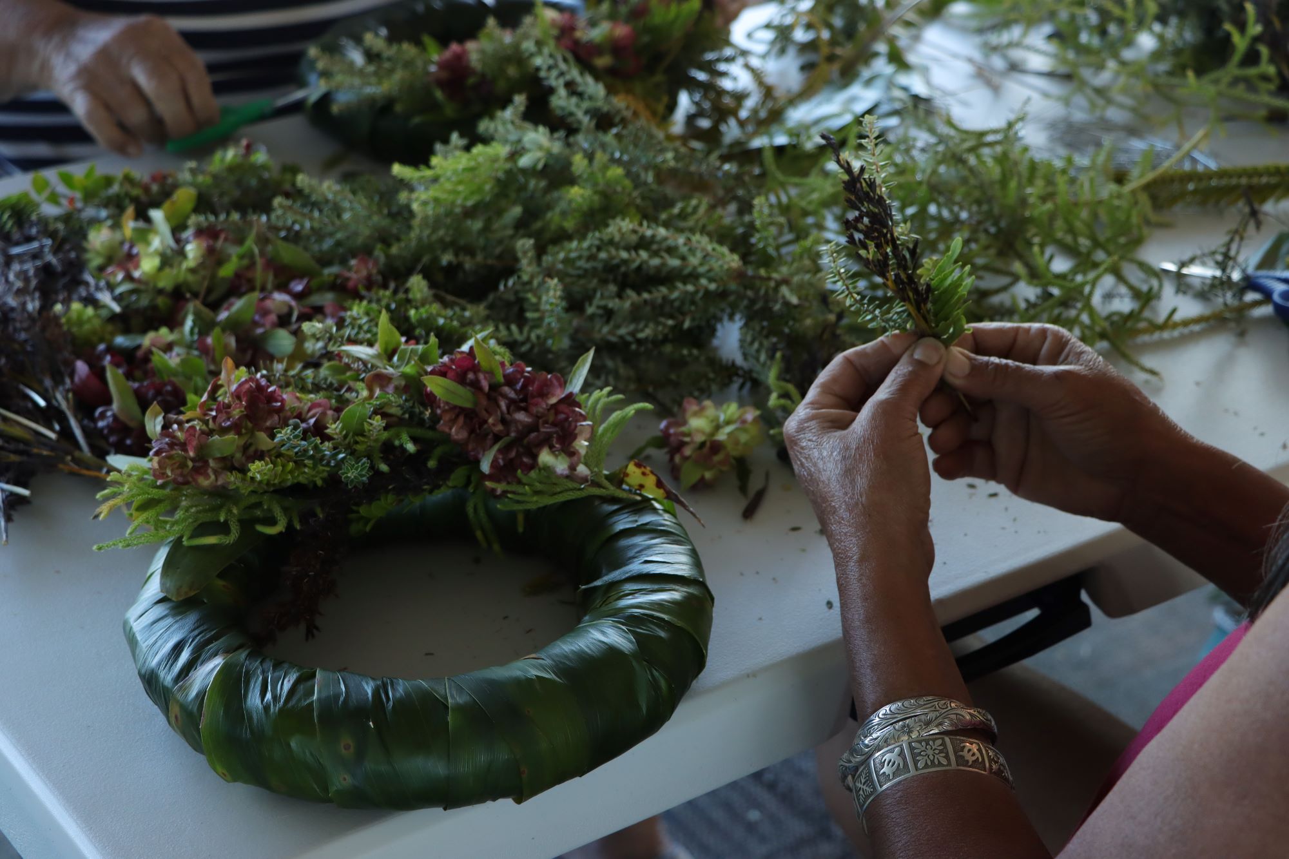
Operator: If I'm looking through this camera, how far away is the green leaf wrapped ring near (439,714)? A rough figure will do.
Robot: 73 cm
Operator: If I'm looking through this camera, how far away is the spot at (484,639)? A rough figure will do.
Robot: 85 cm
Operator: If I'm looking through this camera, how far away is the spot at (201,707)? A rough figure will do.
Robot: 74 cm
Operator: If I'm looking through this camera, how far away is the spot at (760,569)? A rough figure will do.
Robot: 91 cm
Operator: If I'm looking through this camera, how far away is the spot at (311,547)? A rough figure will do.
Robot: 85 cm
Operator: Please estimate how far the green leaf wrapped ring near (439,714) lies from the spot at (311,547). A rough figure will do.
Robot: 16 cm
